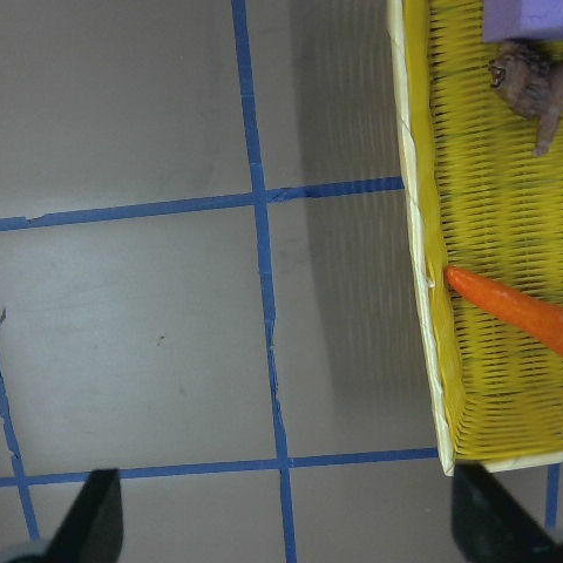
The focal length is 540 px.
### What movement along the gripper's own three axes takes its tips to the toy lion (inches)? Positive means right and down and forward.
(+7.2, -6.5, +8.7)

### fingertips—the purple block distance (inches)?
12.9

